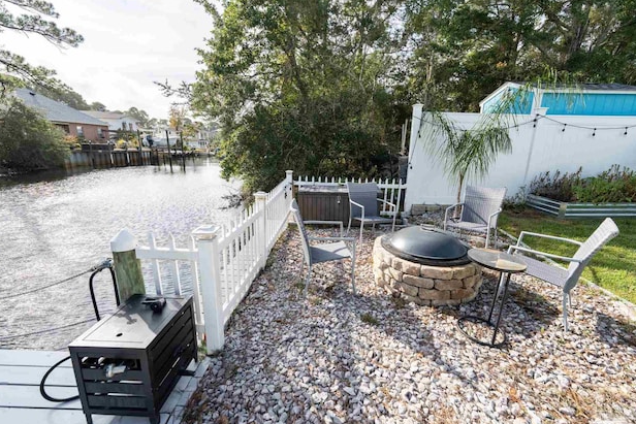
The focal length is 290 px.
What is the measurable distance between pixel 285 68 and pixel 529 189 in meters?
7.38

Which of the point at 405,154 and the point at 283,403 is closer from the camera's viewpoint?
the point at 283,403

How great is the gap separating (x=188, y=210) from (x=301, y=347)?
8.30 m

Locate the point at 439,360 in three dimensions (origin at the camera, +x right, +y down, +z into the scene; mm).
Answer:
(927, 1133, 2215)

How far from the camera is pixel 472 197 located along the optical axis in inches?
179

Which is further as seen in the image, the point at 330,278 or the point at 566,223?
the point at 566,223

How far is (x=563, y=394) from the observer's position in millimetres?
1936

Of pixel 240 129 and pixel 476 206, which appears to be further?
pixel 240 129

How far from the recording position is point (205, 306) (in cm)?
219

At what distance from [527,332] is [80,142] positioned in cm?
3504

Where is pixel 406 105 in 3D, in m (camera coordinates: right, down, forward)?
(3.39, -4.09, 11.07)

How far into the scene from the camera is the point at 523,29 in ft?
31.7

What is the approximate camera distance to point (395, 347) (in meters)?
2.35

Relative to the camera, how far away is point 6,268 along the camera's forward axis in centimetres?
523

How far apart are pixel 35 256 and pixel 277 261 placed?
535cm

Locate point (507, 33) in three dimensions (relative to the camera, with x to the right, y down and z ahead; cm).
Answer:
(652, -615, 990)

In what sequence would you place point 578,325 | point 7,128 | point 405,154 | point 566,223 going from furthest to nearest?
point 7,128
point 405,154
point 566,223
point 578,325

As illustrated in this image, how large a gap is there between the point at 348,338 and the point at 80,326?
3411mm

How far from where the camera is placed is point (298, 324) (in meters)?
2.64

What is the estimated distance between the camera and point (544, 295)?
3.16 metres

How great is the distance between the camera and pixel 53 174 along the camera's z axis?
17.2m

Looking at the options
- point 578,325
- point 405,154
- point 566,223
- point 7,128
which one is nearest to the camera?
point 578,325

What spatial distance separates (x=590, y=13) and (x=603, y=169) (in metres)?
6.96
